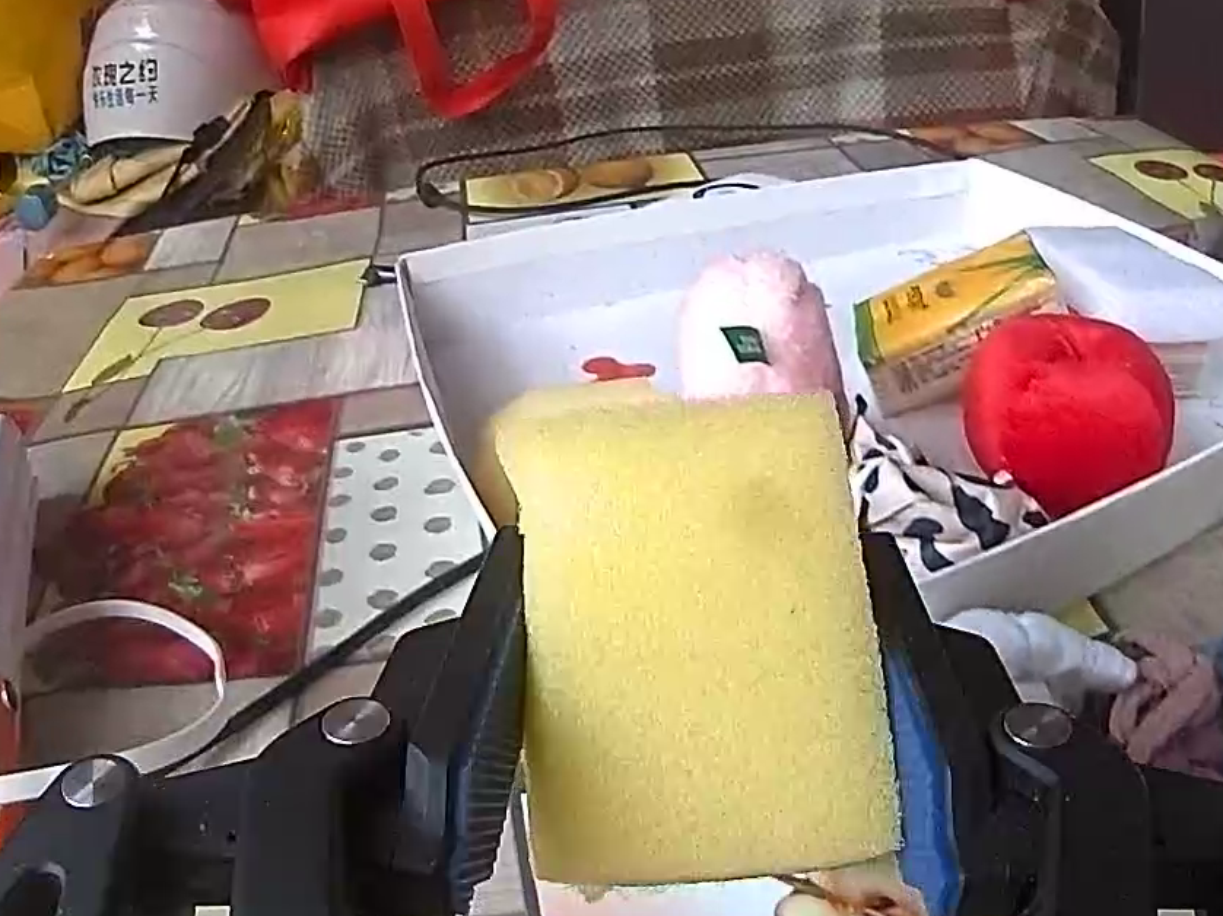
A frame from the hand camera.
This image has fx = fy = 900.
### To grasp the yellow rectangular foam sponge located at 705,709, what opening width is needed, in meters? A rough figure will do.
Somewhere near 0.04 m.

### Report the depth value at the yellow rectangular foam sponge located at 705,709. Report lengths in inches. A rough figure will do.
3 in, roughly.

